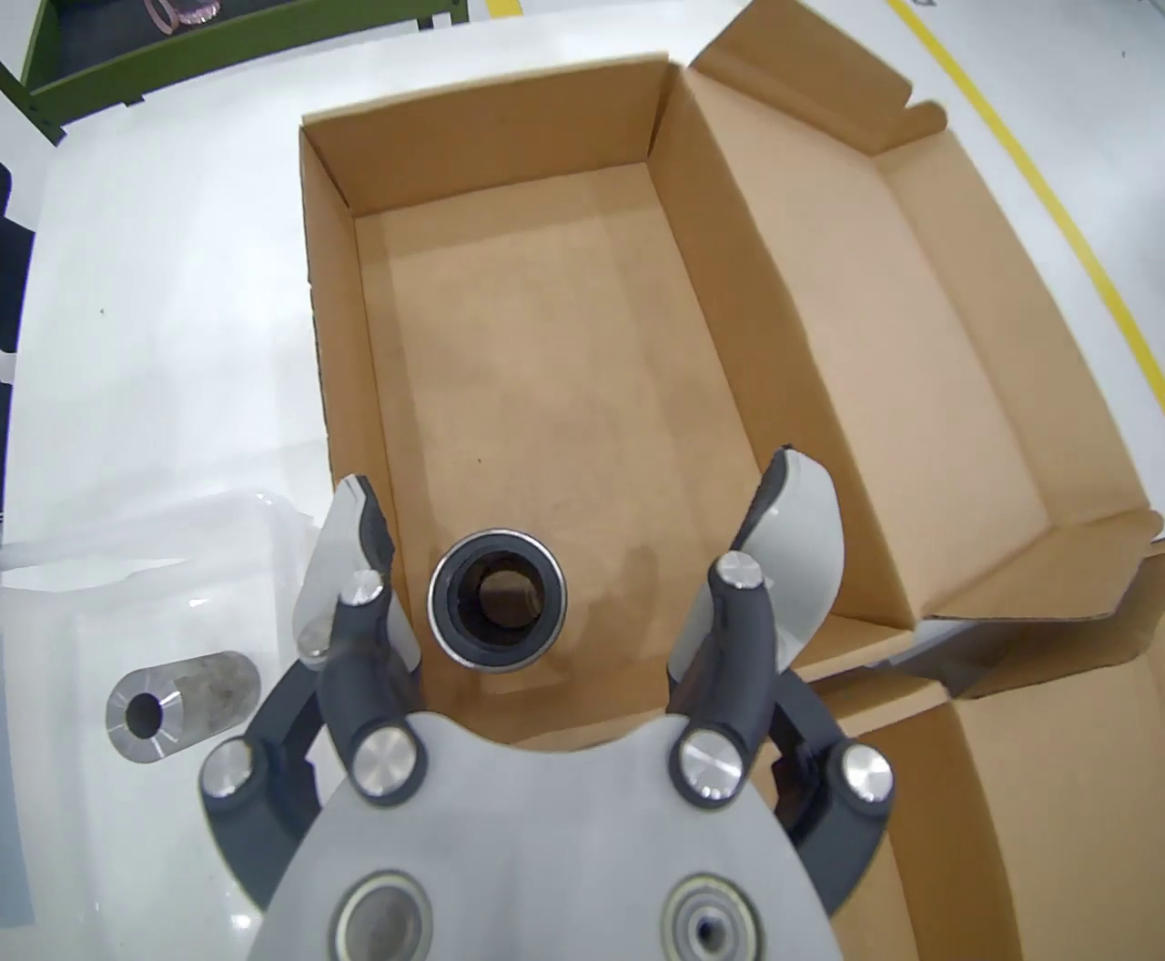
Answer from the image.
nearer the camera, the cardboard box at [584, 291] or the dark bearing at [499, 589] ... The dark bearing.
the dark bearing at [499, 589]_width ... 5.0 centimeters.
